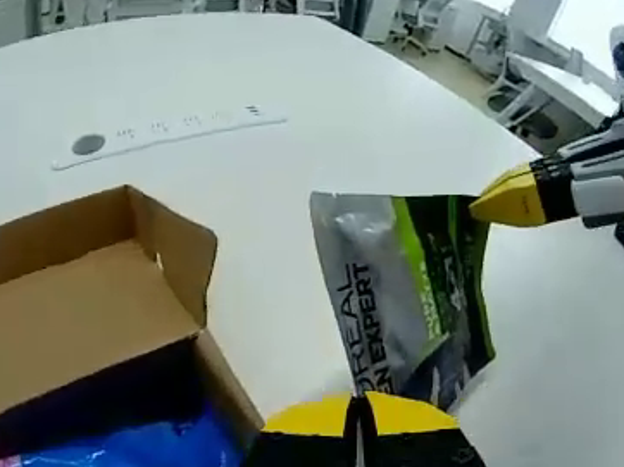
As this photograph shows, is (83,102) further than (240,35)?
No

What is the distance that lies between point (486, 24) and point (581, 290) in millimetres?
4838

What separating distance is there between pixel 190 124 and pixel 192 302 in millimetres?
312

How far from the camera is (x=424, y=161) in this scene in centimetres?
44.8

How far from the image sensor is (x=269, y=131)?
0.421 meters

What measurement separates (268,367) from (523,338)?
0.709ft

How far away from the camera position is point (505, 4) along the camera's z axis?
3583mm

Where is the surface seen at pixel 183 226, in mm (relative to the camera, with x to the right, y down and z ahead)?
(-57, -3, 156)

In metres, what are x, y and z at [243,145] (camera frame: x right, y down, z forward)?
(-0.076, -0.096, 0.390)

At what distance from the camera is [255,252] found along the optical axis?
0.287 meters

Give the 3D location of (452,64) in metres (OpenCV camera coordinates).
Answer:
(1.699, -2.131, 3.966)

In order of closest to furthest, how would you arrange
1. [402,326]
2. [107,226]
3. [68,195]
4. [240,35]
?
[402,326] → [107,226] → [68,195] → [240,35]

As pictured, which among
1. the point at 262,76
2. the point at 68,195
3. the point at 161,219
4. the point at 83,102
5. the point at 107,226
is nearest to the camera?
the point at 161,219

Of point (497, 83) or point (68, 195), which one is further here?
point (497, 83)

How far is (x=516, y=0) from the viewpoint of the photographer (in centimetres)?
346.7

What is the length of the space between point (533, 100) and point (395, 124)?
6.192 ft

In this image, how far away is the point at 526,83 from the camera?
1777 mm

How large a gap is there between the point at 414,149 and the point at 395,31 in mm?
4279

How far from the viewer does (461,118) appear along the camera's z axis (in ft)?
1.966

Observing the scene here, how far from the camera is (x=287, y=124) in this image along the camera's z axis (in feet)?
1.444

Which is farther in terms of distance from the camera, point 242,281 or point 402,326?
point 242,281

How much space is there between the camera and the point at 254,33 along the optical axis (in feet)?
2.352

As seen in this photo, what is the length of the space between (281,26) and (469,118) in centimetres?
51.8
